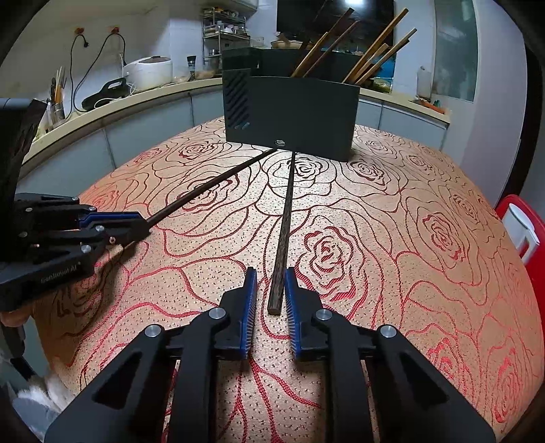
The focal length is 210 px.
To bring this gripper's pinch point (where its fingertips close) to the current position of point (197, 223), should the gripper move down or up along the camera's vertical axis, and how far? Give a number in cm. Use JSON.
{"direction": "up", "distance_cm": 3.7}

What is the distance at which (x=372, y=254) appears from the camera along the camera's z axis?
0.150m

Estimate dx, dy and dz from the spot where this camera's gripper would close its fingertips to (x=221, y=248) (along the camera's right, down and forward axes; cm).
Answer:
(-3.7, -1.8, 2.3)

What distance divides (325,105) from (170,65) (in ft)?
3.720

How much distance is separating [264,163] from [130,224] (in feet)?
0.599

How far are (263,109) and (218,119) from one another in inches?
10.88

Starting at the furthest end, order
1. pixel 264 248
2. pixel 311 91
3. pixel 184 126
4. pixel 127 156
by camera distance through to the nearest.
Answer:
pixel 184 126, pixel 127 156, pixel 311 91, pixel 264 248

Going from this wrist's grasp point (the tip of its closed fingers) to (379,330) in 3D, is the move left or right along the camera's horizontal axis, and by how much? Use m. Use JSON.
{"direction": "right", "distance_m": 0.038}

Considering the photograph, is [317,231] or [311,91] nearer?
[317,231]

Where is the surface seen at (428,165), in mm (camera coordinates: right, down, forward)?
(315, -116, 320)

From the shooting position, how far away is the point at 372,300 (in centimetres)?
11.9

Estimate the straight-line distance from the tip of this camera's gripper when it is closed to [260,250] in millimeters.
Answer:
30

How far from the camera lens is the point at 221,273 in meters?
0.136

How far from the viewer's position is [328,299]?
0.122 meters

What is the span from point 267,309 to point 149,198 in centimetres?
17.8

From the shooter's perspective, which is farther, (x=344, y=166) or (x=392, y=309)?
(x=344, y=166)

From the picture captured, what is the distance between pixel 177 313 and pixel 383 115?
3.820 feet

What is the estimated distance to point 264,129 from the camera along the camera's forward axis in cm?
30.2

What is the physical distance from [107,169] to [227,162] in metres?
0.564

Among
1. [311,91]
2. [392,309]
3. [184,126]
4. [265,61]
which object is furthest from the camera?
[184,126]

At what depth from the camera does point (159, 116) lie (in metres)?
0.661

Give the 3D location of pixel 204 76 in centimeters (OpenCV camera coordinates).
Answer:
(-43.5, -96.8, 108.7)

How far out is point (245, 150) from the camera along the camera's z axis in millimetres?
304

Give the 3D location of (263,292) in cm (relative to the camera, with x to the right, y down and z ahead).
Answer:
(-0.5, 4.3, 12.5)

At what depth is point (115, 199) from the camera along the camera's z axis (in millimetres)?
203

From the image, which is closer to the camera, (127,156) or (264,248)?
(264,248)

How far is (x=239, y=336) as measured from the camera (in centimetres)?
6.6
